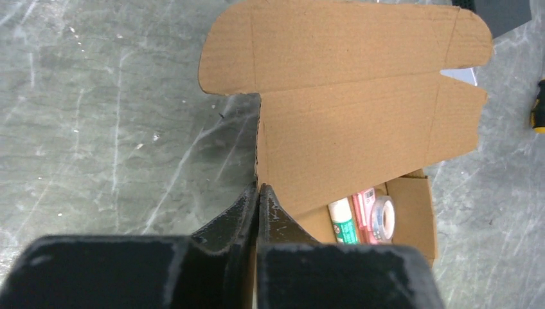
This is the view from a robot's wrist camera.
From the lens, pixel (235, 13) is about 13 cm away.
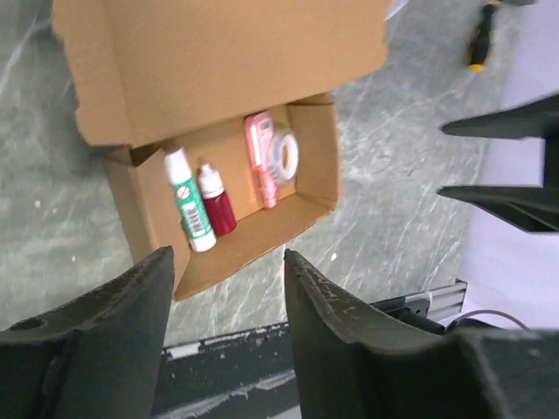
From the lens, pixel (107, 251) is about 26 cm away.
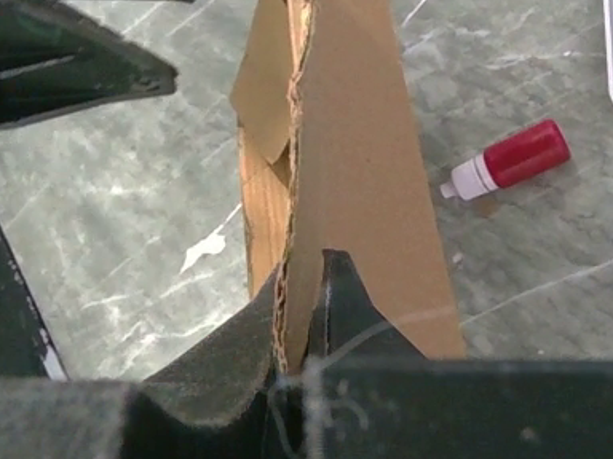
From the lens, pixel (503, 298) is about 31 cm away.
